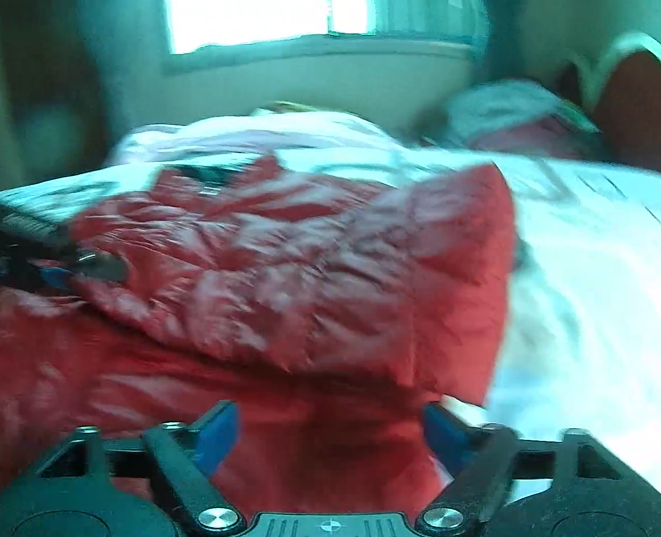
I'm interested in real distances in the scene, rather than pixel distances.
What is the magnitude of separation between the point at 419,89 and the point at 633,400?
1.78m

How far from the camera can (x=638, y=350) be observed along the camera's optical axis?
19.9 cm

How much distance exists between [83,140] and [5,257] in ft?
7.11

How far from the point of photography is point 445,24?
1541 mm

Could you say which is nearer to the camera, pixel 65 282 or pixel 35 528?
pixel 35 528

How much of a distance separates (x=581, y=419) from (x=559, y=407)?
0.049 ft

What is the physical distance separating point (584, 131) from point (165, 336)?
139.2cm

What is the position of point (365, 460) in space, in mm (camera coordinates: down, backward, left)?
(86, -157, -16)

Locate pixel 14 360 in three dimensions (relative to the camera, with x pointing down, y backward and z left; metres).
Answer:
(0.062, -0.214, 0.245)

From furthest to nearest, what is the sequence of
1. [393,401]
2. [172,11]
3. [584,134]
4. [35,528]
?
[172,11] > [584,134] > [393,401] > [35,528]

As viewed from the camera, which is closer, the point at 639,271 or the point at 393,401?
the point at 393,401

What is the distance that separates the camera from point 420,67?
1617 mm

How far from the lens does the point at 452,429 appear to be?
0.10 metres

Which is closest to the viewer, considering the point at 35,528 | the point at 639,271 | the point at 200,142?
the point at 35,528

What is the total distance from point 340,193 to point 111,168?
0.50 m

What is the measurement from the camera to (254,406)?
0.605 feet

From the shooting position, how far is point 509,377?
19.4 cm

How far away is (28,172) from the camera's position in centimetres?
192.0

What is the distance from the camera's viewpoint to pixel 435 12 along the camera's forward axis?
1.51 metres

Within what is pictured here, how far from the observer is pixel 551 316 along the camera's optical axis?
0.769 ft

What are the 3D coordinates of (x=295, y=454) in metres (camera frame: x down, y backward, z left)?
(0.086, -0.162, 0.016)

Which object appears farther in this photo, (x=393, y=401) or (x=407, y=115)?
(x=407, y=115)

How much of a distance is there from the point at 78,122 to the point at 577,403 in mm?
2428
